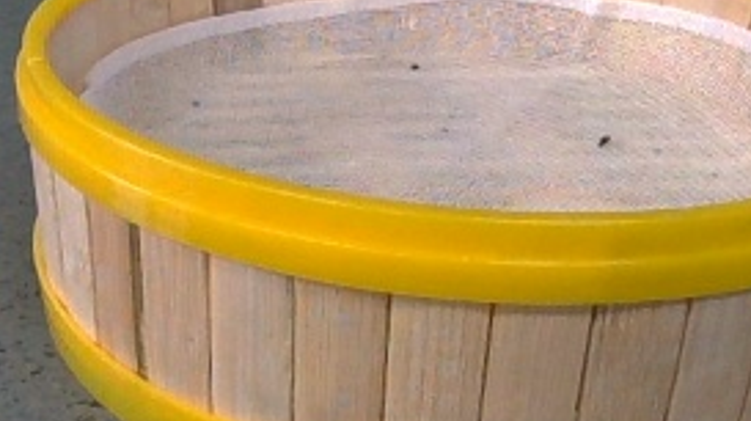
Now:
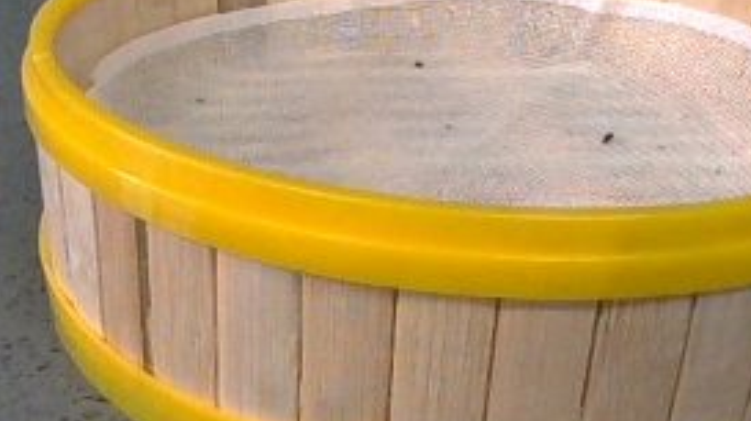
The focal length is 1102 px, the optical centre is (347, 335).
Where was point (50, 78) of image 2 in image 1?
[44, 81]
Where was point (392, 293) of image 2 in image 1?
[385, 298]
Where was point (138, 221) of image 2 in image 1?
[132, 226]
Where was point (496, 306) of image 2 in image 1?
[490, 312]
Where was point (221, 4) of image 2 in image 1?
[216, 6]
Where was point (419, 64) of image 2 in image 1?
[415, 67]
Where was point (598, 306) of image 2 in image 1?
[593, 311]
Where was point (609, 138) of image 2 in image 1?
[605, 142]
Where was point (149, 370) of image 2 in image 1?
[143, 374]
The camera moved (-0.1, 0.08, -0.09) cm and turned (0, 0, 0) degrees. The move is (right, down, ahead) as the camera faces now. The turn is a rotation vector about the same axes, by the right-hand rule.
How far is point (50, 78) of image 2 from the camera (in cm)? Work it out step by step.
In image 1: (44, 81)
Lens distortion: small
Without the rotation = (44, 81) rotated by (0, 0, 0) degrees = (44, 81)
Disparity in x = 44 - 50 = -6 px, too small to triangulate
Depth ≈ 22.7 cm
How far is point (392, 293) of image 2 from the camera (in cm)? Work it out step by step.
In image 1: (385, 298)
Lens distortion: small
Without the rotation = (385, 298) rotated by (0, 0, 0) degrees = (385, 298)
Disparity in x = 385 - 392 = -7 px, too small to triangulate
Depth ≈ 18.9 cm
